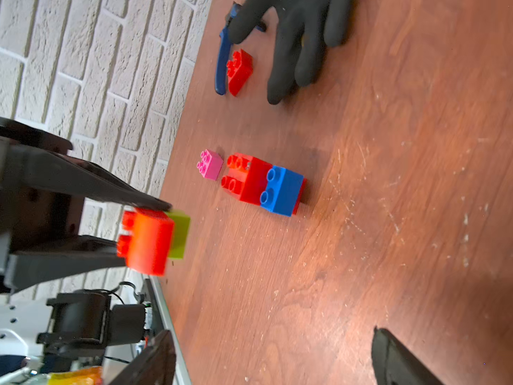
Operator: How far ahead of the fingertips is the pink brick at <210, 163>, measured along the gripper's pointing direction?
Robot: 25.8 cm along the approach axis.
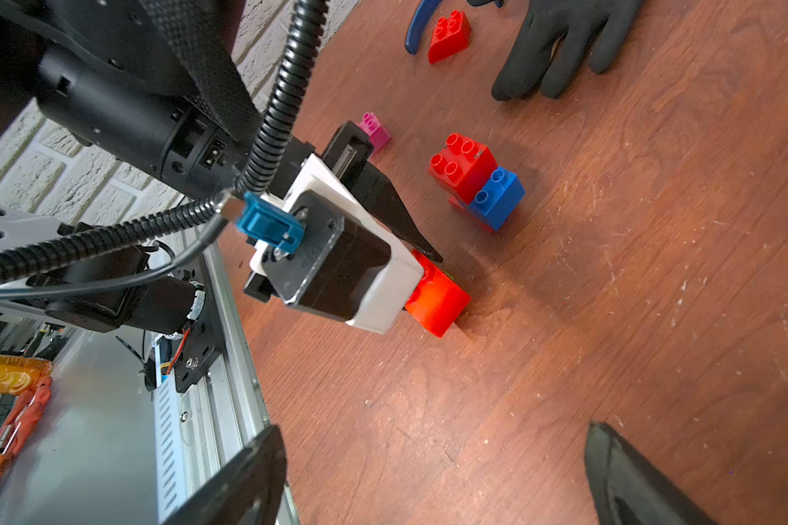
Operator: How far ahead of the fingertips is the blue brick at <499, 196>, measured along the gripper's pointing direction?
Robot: 13.6 cm along the approach axis.
